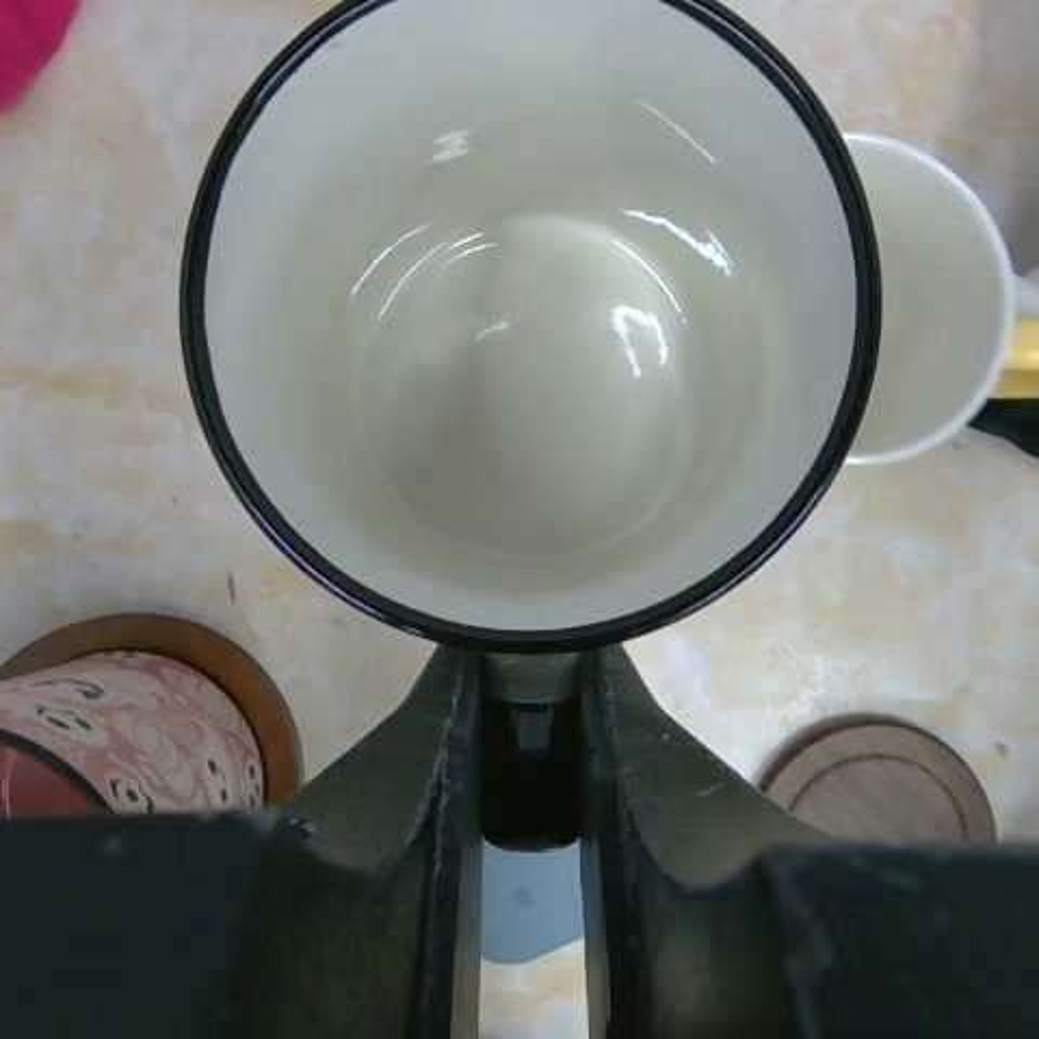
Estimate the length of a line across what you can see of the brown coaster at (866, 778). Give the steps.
Actual span ~ 7.6 cm
Edge pixels: (765, 779), (977, 779)
Span in pixels = 977 - 765 = 212 px
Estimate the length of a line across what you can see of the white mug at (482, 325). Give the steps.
Actual span ~ 8.7 cm
Edge pixels: (185, 325), (875, 325)
Span in pixels = 875 - 185 = 690 px
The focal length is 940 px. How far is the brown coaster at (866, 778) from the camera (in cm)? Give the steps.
Depth = focal length * actual span / span in pixels = 940 * 7.6 / 212 = 33.7 cm
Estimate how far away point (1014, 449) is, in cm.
33.3
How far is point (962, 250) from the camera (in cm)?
23.4
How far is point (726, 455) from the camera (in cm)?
13.8
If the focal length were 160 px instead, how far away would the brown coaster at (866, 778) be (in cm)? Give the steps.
Depth = focal length * actual span / span in pixels = 160 * 7.6 / 212 = 5.7 cm
